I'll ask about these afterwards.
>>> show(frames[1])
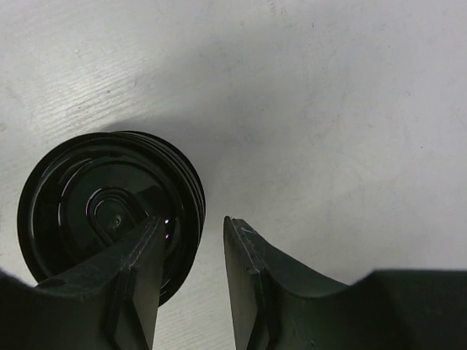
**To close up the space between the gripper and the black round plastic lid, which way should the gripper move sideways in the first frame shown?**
left

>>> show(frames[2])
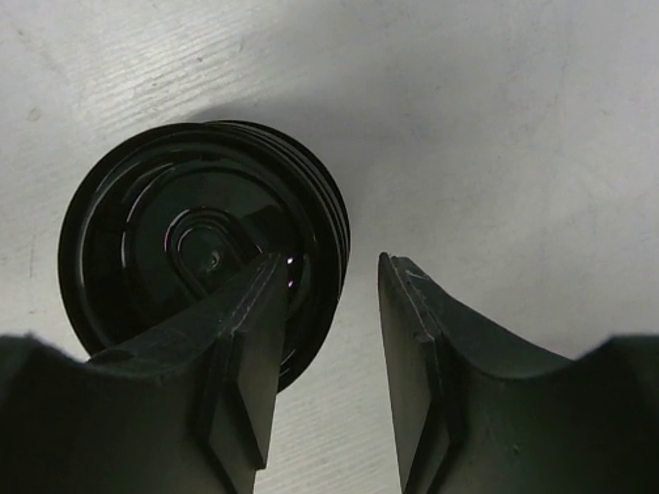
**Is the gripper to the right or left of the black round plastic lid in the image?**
right

